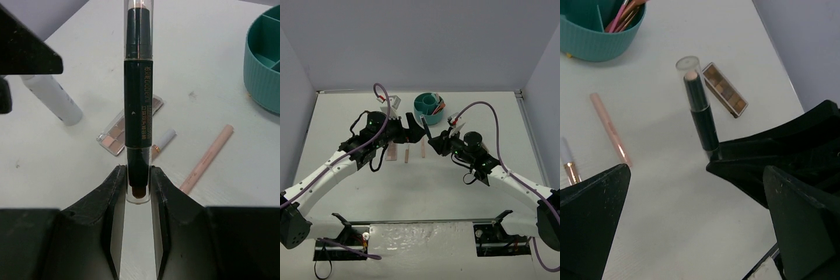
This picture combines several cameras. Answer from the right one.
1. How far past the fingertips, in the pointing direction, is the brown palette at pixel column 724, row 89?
That'd be 13.3 in.
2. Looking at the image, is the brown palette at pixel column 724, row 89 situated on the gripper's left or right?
My answer: right.
